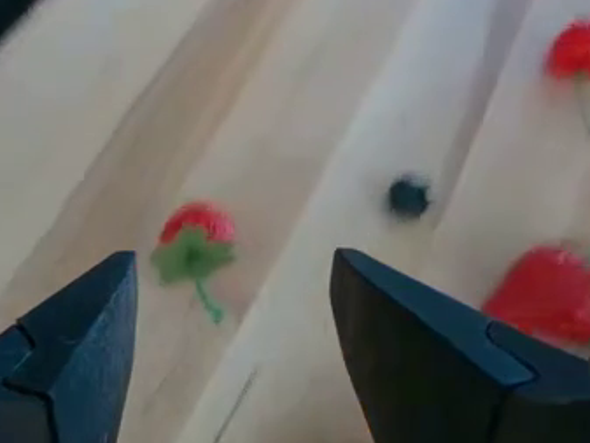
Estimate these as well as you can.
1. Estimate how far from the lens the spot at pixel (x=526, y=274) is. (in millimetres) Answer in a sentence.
The estimated depth of the spot at pixel (x=526, y=274) from the camera is 201 mm.
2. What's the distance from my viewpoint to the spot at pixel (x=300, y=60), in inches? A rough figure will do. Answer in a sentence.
The distance between the lens and the spot at pixel (x=300, y=60) is 9 in.
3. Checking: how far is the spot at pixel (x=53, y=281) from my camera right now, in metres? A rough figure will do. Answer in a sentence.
Seen from the camera, the spot at pixel (x=53, y=281) lies at a depth of 0.18 m.
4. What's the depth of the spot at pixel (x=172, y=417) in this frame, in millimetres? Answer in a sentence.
The distance between the lens and the spot at pixel (x=172, y=417) is 177 mm.
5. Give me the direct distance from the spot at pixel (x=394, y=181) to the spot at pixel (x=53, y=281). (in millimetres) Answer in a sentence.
In the real scene, the spot at pixel (x=394, y=181) and the spot at pixel (x=53, y=281) are separated by 130 mm, point to point.
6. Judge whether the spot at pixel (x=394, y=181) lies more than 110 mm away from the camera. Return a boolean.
True
